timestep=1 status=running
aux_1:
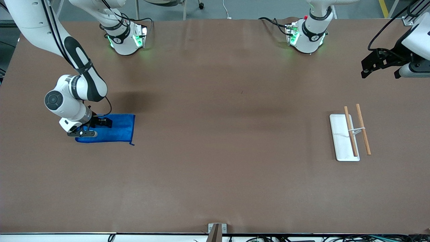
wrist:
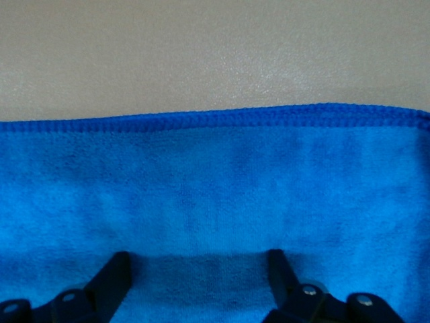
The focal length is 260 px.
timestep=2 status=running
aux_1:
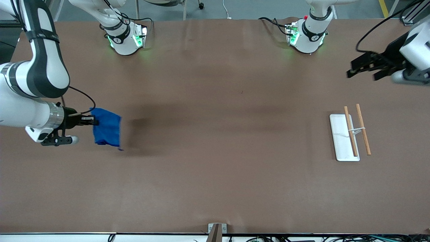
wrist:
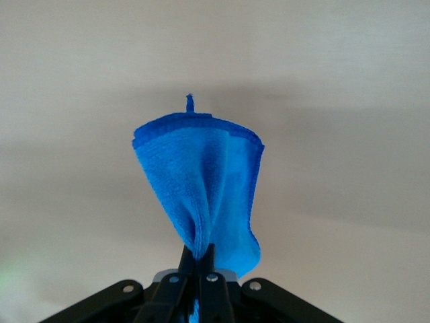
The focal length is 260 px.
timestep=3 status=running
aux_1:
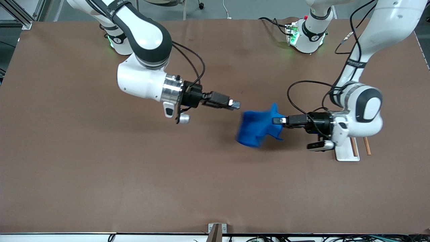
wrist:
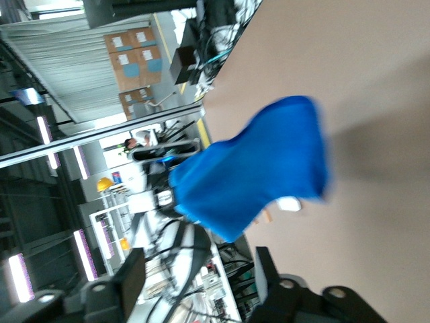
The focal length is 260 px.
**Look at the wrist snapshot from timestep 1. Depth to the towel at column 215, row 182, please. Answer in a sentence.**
The towel at column 215, row 182 has a depth from the camera of 0.135 metres.

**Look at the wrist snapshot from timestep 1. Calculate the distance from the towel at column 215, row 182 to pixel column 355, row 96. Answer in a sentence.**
A straight line from the towel at column 215, row 182 to pixel column 355, row 96 would be 0.083 metres long.

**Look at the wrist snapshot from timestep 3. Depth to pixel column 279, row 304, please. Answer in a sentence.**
Pixel column 279, row 304 appears at a camera distance of 0.097 metres.

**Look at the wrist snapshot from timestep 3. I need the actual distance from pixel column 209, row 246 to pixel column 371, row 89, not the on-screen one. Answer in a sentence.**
From pixel column 209, row 246 to pixel column 371, row 89 it is 0.414 metres.

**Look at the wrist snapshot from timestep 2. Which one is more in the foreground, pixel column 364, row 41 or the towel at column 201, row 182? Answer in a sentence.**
Of pixel column 364, row 41 and the towel at column 201, row 182, nearest the camera position is the towel at column 201, row 182.

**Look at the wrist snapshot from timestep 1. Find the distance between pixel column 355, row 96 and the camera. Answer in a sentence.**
The distance between the camera and pixel column 355, row 96 comes out to 0.130 metres.

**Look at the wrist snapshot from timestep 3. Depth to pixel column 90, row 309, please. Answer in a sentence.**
In camera coordinates, pixel column 90, row 309 has a depth of 0.096 metres.

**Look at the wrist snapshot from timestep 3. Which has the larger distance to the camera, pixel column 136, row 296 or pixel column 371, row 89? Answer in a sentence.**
When pixel column 136, row 296 and pixel column 371, row 89 are compared by camera distance, the farther is pixel column 371, row 89.

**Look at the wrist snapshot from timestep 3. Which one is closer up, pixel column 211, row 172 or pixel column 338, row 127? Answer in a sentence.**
When pixel column 211, row 172 and pixel column 338, row 127 are compared by distance to the camera, the closer is pixel column 211, row 172.

